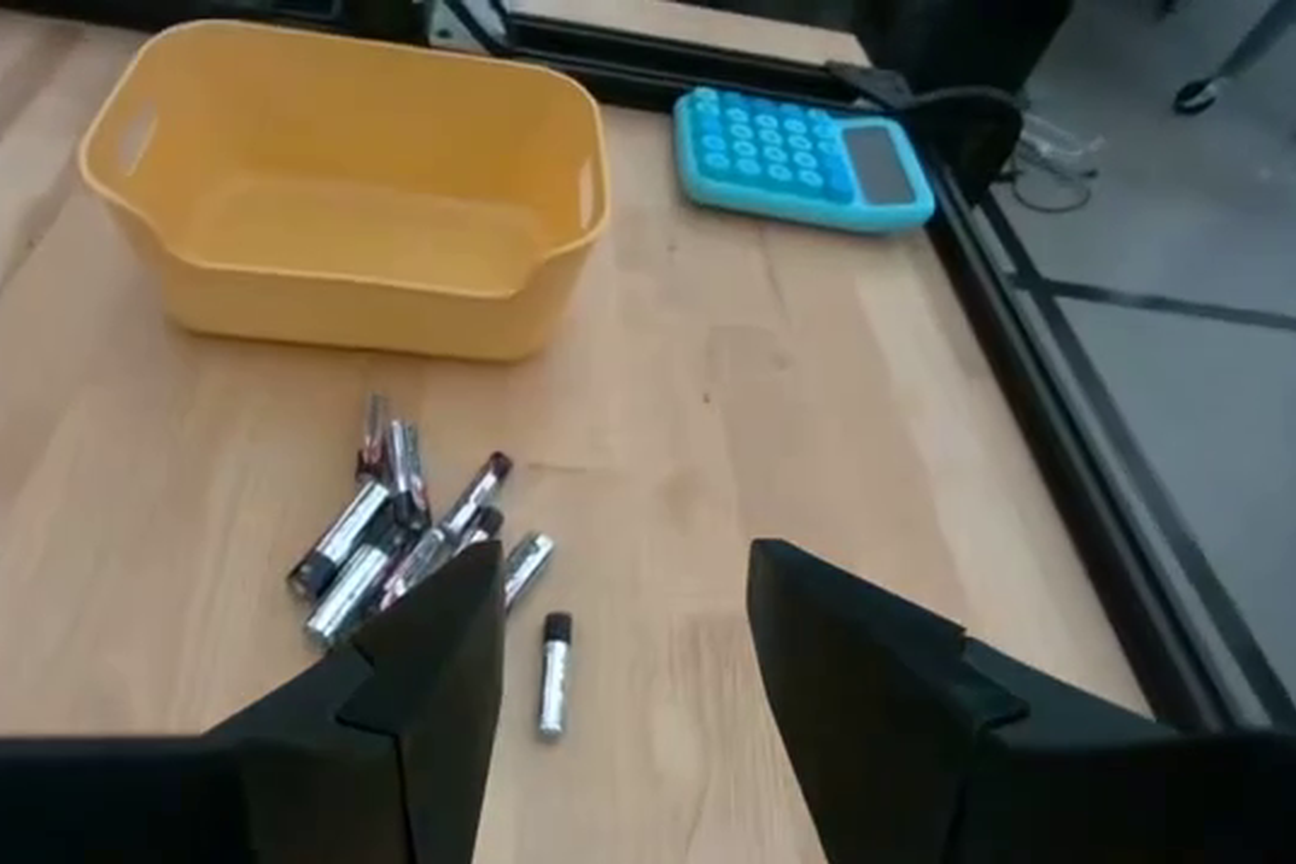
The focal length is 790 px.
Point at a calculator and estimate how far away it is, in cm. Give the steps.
Position in the image: (785, 160)
Endpoints: (676, 142), (928, 184)
Span in pixels = √((928 − 676)² + (184 − 142)²) = 255 px
Real span ≈ 15.8 cm
Distance from the camera = focal length × real span ÷ span in pixels = 790 × 15.8 ÷ 255 = 48.9 cm
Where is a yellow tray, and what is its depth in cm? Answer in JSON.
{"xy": [346, 182], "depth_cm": 41.9}
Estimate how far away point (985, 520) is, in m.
0.351
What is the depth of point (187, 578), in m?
0.277
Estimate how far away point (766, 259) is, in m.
0.449
